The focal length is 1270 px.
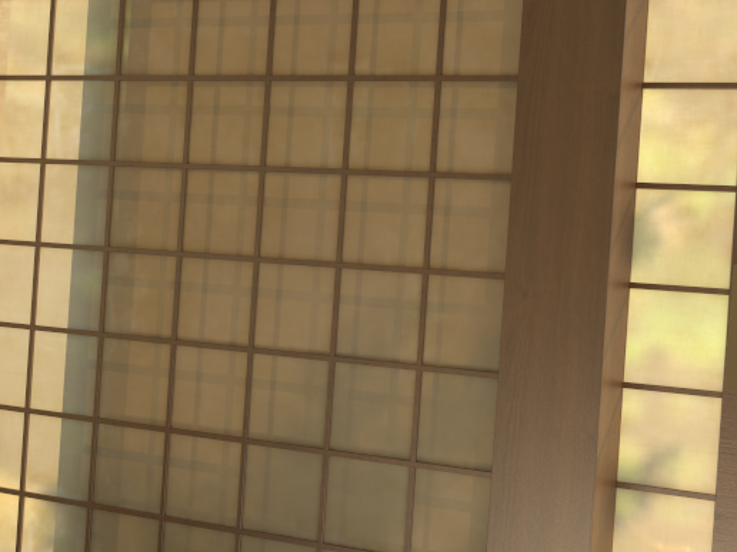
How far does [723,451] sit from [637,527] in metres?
0.29

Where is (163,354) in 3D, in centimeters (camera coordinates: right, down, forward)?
(-58, 22, 363)

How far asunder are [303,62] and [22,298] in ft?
3.81

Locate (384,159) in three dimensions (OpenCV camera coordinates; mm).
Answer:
(44, -308, 3328)

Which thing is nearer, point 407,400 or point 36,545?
point 407,400

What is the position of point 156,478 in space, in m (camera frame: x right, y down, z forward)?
(-0.60, 0.58, 3.64)

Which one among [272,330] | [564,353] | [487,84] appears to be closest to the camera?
[564,353]

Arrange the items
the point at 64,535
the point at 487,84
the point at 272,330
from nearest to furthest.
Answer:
the point at 487,84 → the point at 272,330 → the point at 64,535

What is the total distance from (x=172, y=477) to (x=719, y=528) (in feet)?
4.98

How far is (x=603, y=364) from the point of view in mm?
2964

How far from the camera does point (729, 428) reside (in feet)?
9.88

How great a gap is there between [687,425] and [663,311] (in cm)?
29

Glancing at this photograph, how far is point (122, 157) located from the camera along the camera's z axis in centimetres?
371

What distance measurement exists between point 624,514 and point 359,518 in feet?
2.28

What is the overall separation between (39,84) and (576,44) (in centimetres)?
171

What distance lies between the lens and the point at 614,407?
308 centimetres

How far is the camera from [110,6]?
3.74 metres

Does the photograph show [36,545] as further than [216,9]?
Yes

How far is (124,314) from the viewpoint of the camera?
12.1ft

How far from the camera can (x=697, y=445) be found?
3057 millimetres

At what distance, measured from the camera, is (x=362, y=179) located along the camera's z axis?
132 inches

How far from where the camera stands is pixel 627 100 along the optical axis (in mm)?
3008

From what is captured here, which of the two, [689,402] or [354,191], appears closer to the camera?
[689,402]
